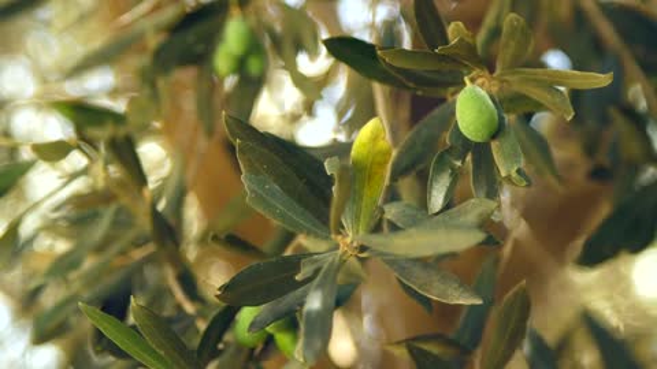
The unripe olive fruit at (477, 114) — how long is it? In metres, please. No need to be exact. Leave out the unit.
0.02

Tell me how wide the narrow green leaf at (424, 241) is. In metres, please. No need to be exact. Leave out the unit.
0.01

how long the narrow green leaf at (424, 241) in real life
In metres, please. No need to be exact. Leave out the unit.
0.04

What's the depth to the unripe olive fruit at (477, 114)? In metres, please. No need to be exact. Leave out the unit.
0.55

